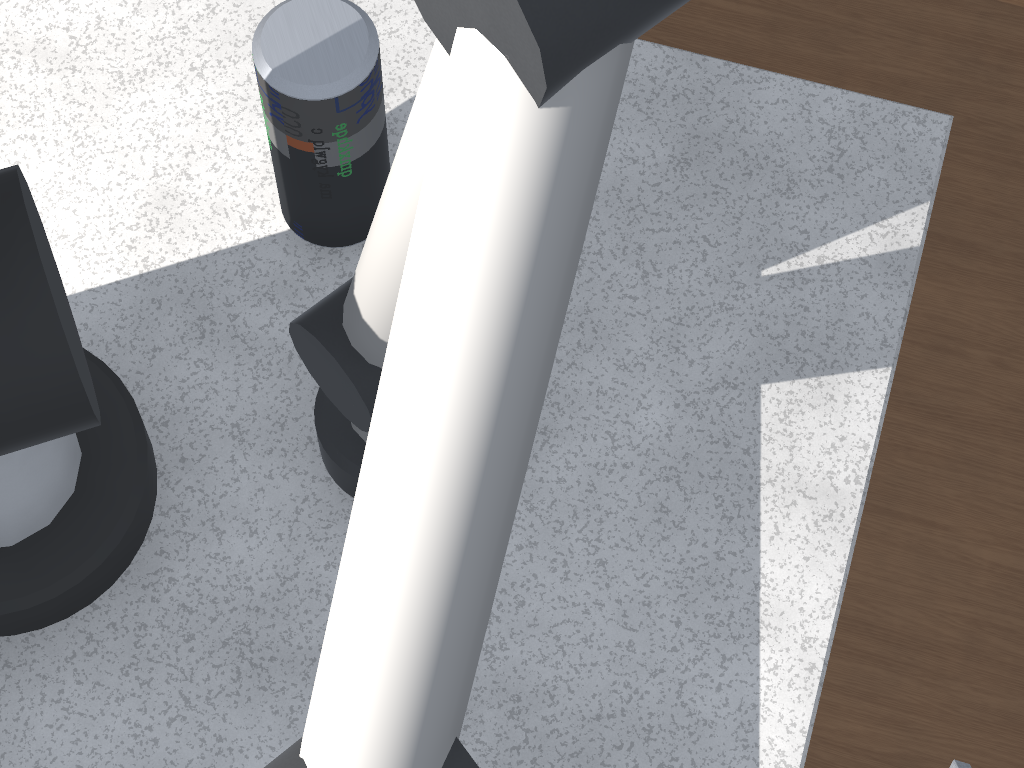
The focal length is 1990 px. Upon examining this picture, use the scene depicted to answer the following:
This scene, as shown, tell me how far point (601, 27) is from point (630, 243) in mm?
496

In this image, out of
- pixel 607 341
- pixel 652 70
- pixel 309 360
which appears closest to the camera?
pixel 309 360

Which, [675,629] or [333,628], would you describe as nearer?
[333,628]

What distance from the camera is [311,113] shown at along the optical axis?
82.7 centimetres

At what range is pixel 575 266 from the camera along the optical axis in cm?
48.5

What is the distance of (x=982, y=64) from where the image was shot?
1.894 meters

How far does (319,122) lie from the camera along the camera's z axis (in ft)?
2.735

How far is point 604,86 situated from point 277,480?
0.458 metres

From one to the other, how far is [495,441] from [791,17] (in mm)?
1496

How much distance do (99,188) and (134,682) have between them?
246 millimetres

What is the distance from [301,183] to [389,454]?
40.7cm

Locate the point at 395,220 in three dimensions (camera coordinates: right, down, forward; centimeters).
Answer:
(-3.7, -5.2, 62.7)

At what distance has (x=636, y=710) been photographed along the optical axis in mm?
843

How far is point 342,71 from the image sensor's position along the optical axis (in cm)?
81.9

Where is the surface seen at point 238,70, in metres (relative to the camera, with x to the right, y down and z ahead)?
(-0.135, -0.154, 0.978)

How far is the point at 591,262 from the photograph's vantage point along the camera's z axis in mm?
934

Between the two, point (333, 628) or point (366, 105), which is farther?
point (366, 105)

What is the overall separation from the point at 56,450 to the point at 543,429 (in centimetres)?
21.8

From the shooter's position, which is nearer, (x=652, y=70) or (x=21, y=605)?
(x=21, y=605)

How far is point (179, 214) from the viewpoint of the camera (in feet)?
3.094

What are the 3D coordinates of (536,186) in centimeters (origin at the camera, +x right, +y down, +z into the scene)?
(0.6, -4.6, 46.3)

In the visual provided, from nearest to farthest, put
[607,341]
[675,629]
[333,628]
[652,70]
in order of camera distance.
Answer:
[333,628]
[675,629]
[607,341]
[652,70]

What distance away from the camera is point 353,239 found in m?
0.927
